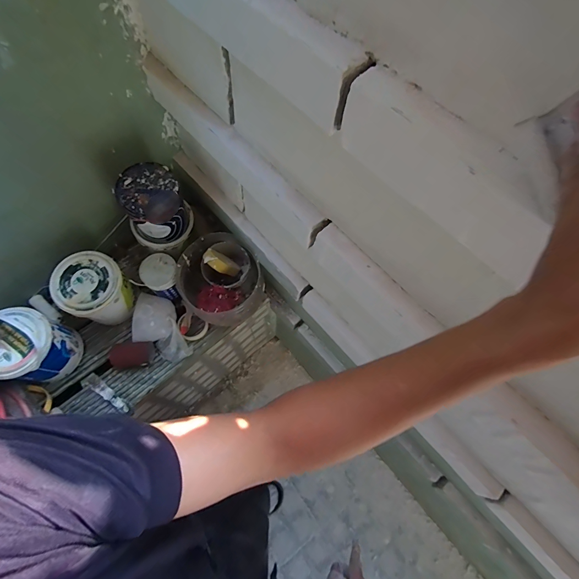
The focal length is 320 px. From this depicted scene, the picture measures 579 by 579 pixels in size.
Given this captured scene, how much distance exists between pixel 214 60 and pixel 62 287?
665 mm

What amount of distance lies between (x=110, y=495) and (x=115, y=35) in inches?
31.65

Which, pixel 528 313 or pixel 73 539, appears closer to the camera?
pixel 73 539

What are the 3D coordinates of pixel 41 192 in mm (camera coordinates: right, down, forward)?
(-604, -237, 789)

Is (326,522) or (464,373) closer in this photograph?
(464,373)

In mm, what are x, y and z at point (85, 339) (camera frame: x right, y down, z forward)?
(-625, 152, 989)

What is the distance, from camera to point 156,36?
67.5cm

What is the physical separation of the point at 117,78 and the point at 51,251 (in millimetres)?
498

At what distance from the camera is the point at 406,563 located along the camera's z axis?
121.5 cm

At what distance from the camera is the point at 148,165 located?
78.5cm

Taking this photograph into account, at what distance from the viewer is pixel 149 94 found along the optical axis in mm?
773

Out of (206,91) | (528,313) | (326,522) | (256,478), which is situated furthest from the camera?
(326,522)

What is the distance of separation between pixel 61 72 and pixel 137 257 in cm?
54.4

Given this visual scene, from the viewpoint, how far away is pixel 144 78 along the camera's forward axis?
733 millimetres

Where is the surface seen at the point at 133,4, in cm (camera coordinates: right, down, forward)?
(-30.0, -54.8, 62.3)

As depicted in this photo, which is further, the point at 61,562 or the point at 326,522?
the point at 326,522

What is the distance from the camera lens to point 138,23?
649 millimetres

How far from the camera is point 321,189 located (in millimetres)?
578

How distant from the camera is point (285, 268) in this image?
0.857m

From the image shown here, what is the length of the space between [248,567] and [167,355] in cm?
62.1

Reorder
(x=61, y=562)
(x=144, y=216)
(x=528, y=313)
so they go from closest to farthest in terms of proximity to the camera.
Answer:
(x=61, y=562)
(x=528, y=313)
(x=144, y=216)

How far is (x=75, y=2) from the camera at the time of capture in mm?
560

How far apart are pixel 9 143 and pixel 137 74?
30.5 cm
